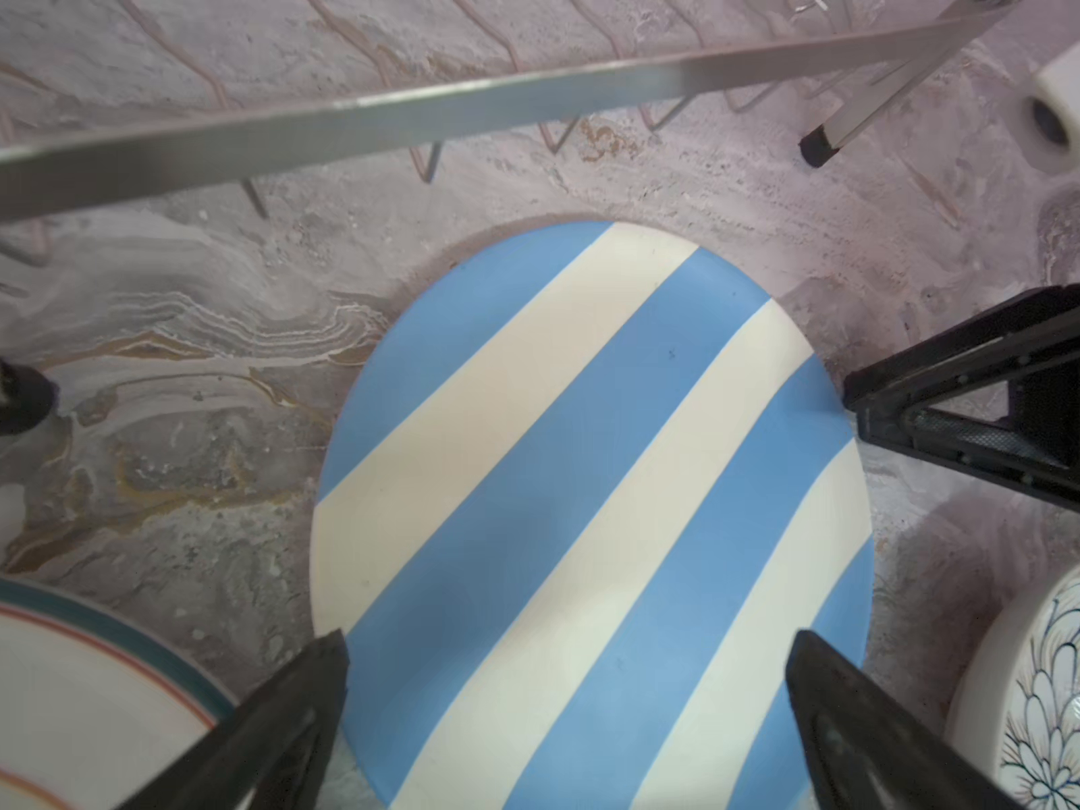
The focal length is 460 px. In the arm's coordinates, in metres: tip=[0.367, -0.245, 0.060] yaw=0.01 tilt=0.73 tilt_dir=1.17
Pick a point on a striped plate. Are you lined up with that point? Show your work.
Striped plate: pixel (590, 505)
Spot straight below the gripper: (507, 605)
Gap right in the picture ~ 0.028 m
Gap up in the picture ~ 0.028 m
Picture right, in the arm's axes = (cos(yaw), sin(yaw)) = (cos(0.01), sin(0.01)) = (1.000, 0.010)
Picture up, in the arm's axes = (-sin(yaw), cos(yaw)) = (-0.010, 1.000)
Move = gap right * picture right + gap up * picture up = 0.028 * (1.000, 0.010) + 0.028 * (-0.010, 1.000) = (0.028, 0.028) m
Goal = tip + move = (0.367, -0.245) + (0.028, 0.028) = (0.395, -0.217) m
Distance to move = sqrt(0.028**2 + 0.028**2) = 0.040 m
Lined up (within 0.02 m)? 0.040 >= 0.02, so no
